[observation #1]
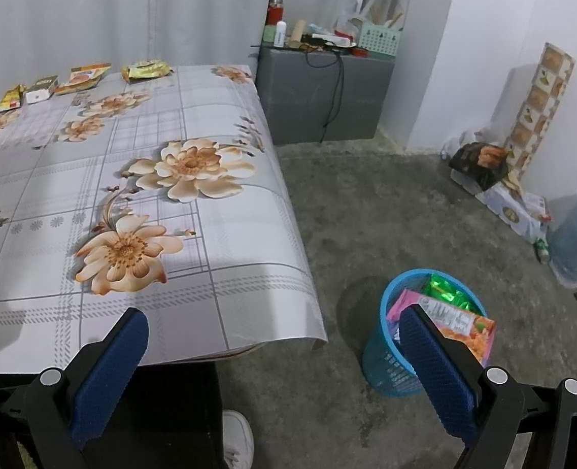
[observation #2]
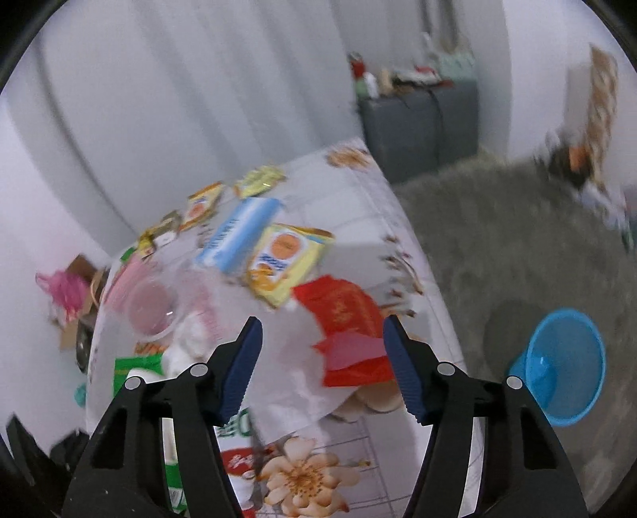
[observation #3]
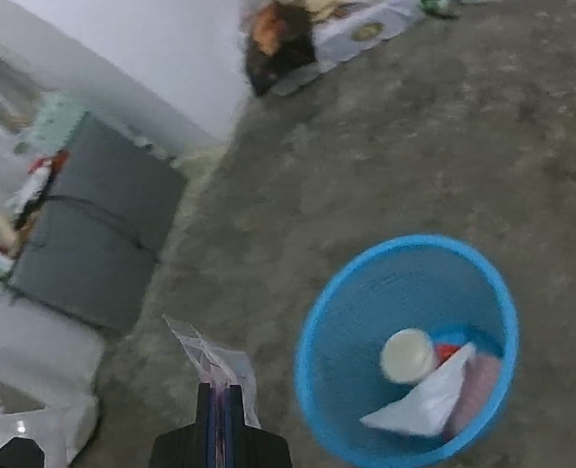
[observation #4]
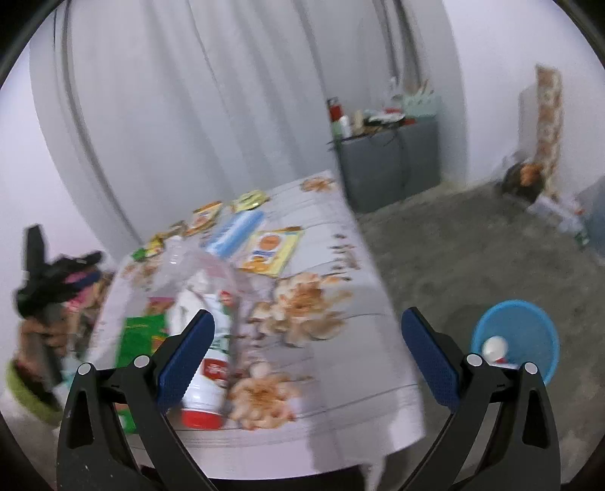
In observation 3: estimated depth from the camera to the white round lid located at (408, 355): 19.9 inches
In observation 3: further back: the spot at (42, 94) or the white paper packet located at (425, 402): the spot at (42, 94)
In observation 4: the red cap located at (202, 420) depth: 6.3 inches
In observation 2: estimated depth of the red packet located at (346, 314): 7.4 inches
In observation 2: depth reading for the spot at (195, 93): 26.3 inches
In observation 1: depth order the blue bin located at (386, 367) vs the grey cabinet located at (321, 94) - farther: the grey cabinet
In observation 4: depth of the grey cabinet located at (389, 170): 41.5 inches
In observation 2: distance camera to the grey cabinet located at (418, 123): 32.5 inches
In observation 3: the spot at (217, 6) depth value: 53.9 inches
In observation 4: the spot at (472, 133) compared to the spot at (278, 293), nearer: the spot at (278, 293)
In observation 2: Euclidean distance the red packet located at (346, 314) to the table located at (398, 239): 4.8 inches
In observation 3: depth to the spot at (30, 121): 43.6 inches
